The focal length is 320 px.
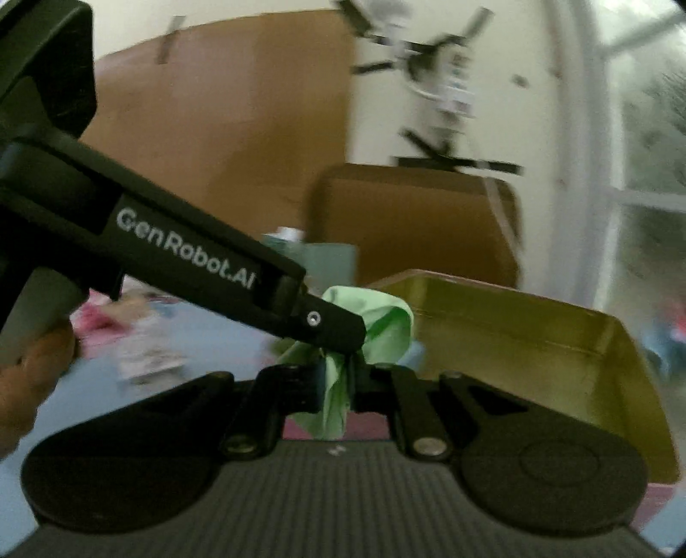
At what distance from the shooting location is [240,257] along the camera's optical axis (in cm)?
6.6

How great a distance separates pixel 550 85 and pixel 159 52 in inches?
30.80

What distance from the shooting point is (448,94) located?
0.394 metres

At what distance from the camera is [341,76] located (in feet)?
1.481

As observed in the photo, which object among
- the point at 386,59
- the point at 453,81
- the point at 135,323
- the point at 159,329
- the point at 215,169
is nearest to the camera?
the point at 135,323

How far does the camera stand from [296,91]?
46.6 cm

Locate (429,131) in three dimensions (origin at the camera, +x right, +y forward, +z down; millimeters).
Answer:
(158, 474, -238)

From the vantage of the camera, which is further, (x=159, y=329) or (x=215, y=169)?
(x=215, y=169)

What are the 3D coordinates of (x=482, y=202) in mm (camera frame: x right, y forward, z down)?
(235, 462, -116)

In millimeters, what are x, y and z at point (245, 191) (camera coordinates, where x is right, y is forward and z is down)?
(-152, 528, -145)

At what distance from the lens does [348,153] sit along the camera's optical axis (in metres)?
0.495

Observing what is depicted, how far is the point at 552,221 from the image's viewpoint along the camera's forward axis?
48.2 cm

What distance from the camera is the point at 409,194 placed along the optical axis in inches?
18.86

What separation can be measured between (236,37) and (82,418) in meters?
0.621

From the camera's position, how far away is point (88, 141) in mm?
537

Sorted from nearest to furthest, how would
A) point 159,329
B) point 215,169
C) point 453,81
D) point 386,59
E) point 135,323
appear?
point 135,323 < point 159,329 < point 453,81 < point 386,59 < point 215,169

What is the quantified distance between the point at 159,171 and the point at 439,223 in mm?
523

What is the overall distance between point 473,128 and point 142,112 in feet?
2.092

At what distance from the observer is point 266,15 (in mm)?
441

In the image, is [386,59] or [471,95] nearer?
[471,95]

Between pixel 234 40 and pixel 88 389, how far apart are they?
593 mm

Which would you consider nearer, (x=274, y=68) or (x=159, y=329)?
(x=159, y=329)

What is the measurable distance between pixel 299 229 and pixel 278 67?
290 millimetres
